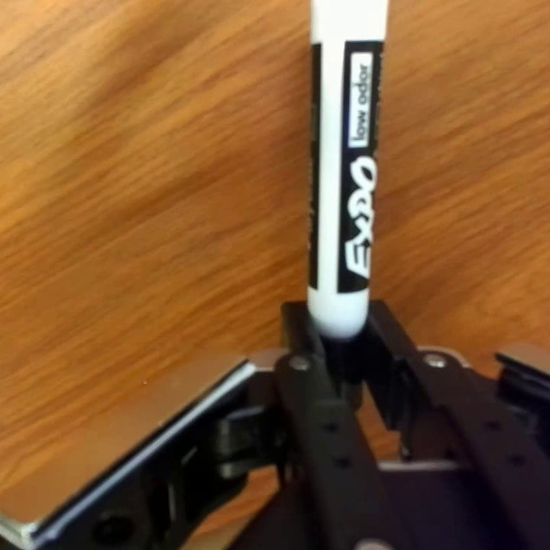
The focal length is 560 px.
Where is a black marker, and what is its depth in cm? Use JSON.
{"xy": [348, 168], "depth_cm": 13.4}
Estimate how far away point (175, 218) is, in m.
0.197
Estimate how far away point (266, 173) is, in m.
0.190
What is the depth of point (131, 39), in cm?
17.7
